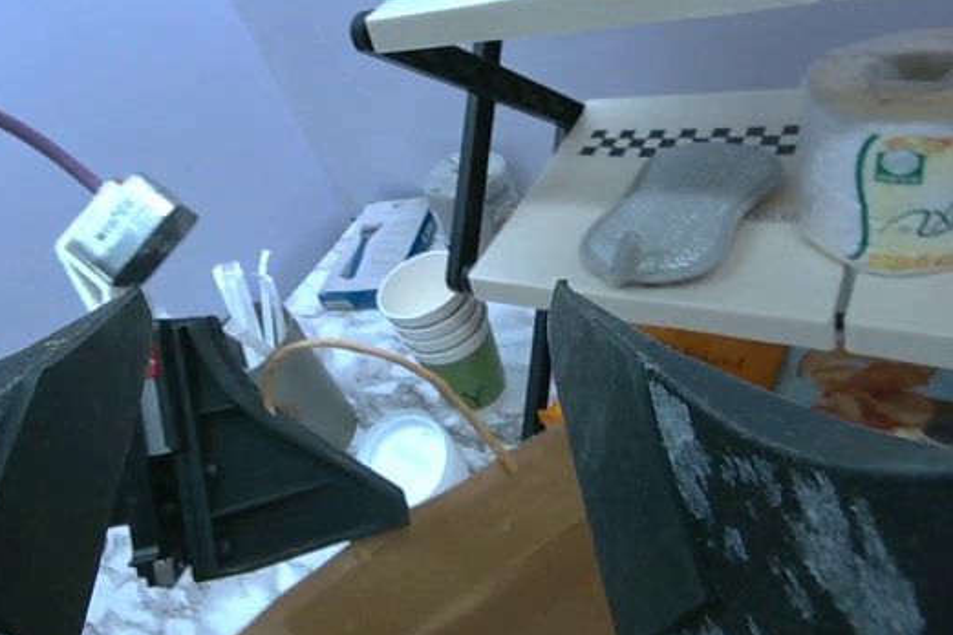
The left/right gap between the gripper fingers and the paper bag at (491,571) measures 5.5 cm right.
